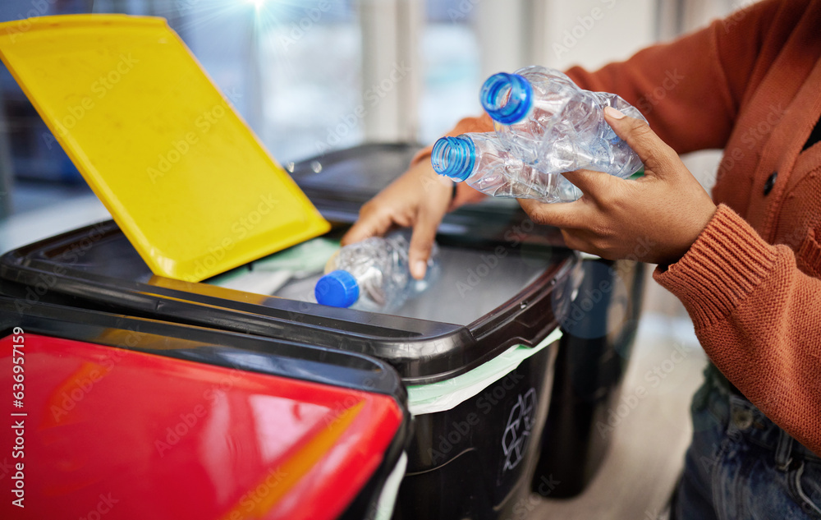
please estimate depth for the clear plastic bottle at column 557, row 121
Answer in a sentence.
The camera depth at the clear plastic bottle at column 557, row 121 is 0.787 m.
